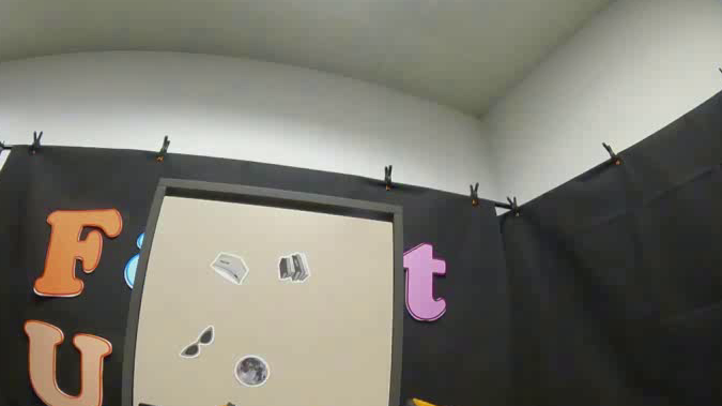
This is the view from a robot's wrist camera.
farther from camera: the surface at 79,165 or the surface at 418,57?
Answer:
I'd go with the surface at 418,57.
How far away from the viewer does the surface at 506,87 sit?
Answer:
238.6 centimeters, roughly.
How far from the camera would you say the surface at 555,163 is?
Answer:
It's 179.6 centimeters away.
